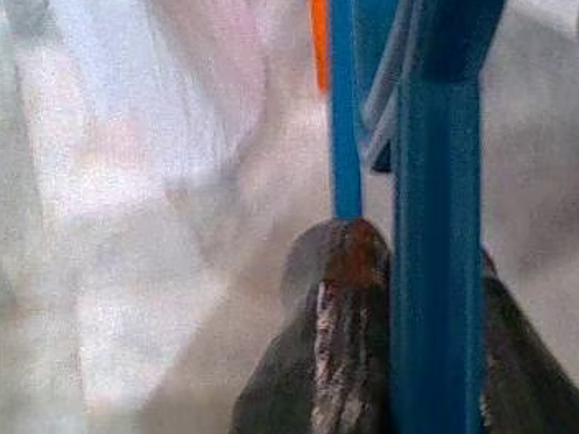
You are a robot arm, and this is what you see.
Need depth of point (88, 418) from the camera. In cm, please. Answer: 78.5cm
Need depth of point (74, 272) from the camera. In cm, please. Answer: 89.3cm
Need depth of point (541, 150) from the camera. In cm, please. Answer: 87.1cm
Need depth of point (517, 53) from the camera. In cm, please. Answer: 96.0cm
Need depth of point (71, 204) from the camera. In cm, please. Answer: 95.4cm
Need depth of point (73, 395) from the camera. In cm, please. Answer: 80.4cm
